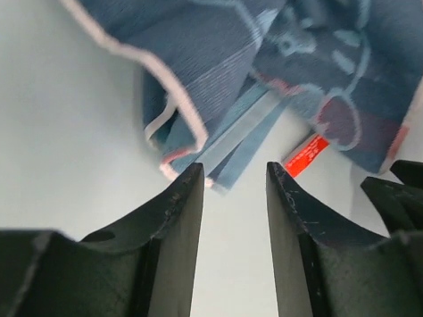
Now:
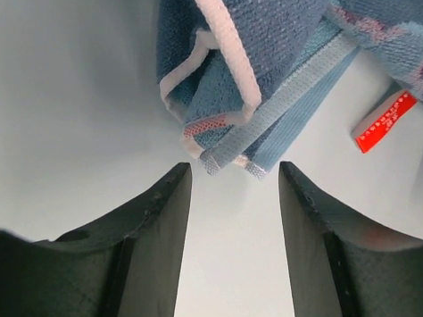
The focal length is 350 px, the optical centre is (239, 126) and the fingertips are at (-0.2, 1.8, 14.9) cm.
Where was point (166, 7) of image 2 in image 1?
[147, 83]
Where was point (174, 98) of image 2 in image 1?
[155, 138]
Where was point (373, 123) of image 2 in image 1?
[297, 154]
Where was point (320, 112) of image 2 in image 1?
[265, 145]
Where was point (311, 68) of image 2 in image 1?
[254, 112]
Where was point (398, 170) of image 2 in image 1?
[320, 190]
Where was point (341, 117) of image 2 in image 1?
[277, 149]
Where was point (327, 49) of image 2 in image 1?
[263, 99]
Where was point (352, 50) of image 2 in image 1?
[281, 101]
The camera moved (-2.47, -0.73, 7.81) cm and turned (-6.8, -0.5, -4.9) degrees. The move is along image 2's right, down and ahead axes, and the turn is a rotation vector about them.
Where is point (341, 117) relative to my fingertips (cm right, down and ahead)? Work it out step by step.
Same point in image 1: (277, 149)
Lens distortion: small
Corrected for the turn = (277, 149) rotated by (6.8, 0.5, 4.9) degrees = (280, 111)
Shift in x = 280 - 341 = -61 px
Pixels from centre = 280 - 239 = 41 px
Depth = (focal length × move right - pixels from centre × move ahead) / shift = (350 × (-2.47) - 41 × 7.81) / (-61) = (-864.5 - 320.21) / (-61) = -1184.71 / (-61) = 19.4 cm
Right of the camera = (x - centre x) × depth / focal length = (341 - 239) × 19.4 / 350 = 5.7 cm
Down from the camera = (y - centre y) × depth / focal length = (117 - 126) × 19.4 / 350 = -0.5 cm
From the fingertips = (right, down, depth) - fingertips = (5.7, -0.5, 19.4) - (-0.2, 1.8, 14.9) = (5.9, -2.3, 4.5) cm
Would the fingertips close on that exact spot? no
